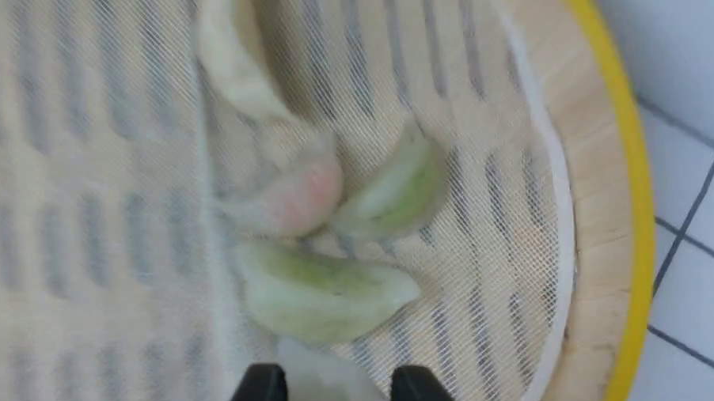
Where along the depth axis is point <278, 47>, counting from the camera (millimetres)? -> It's about 250 mm away.
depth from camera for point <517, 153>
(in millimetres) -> That's 262 mm.
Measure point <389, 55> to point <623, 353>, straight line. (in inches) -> Roughly 4.9 in in a straight line.
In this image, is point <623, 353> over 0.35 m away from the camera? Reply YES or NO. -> NO
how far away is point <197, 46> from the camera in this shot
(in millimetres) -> Depth: 243 mm.
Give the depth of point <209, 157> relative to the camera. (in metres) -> Depth: 0.240 m.
